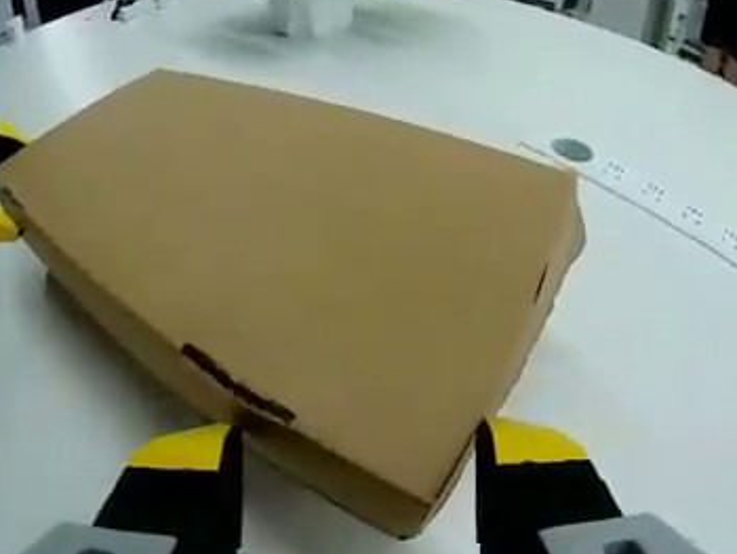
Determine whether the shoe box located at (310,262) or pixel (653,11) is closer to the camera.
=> the shoe box located at (310,262)
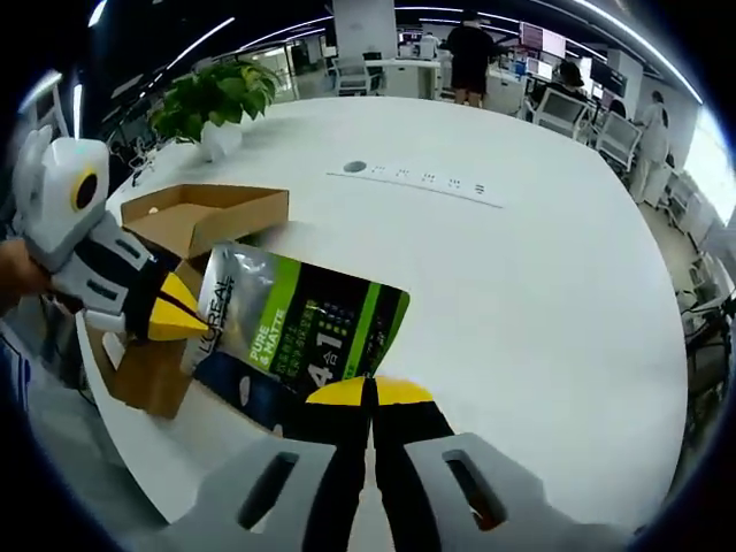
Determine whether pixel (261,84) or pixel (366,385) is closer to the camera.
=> pixel (366,385)
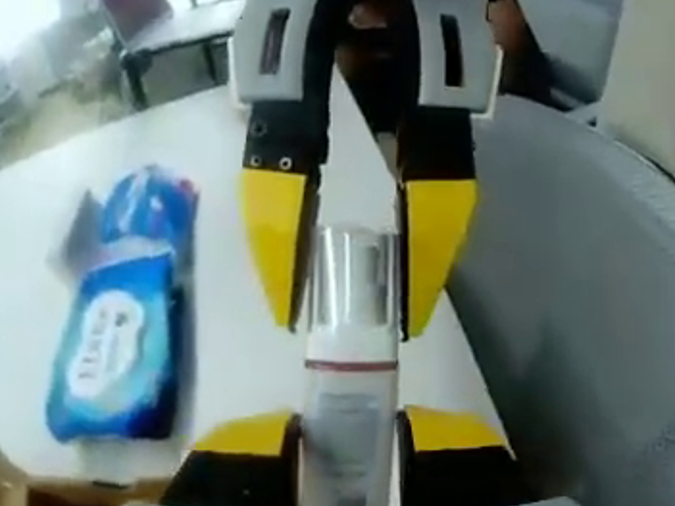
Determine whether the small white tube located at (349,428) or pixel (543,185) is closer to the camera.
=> the small white tube located at (349,428)
